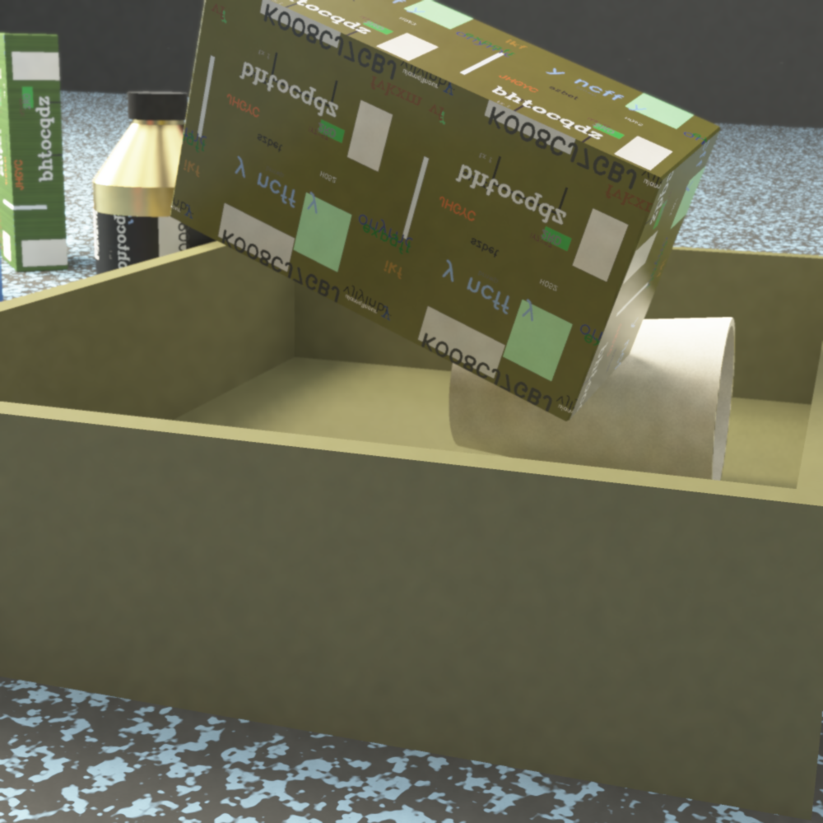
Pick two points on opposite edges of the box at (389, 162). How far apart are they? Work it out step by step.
Physical span: about 17.5 cm
Edges: (193, 77), (658, 280)
Span in the image = sqrt((658 - 193)^2 + (280 - 77)^2) = 507 px
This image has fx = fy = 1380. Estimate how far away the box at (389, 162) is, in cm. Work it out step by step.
Distance = focal length * physical span / span in the image = 1380 * 17.5 / 507 = 47.6 cm
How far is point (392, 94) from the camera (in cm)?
44.1
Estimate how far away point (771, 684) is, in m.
0.310
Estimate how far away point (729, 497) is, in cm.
30.3
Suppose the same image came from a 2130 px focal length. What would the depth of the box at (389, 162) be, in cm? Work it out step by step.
Distance = focal length * physical span / span in the image = 2130 * 17.5 / 507 = 73.5 cm
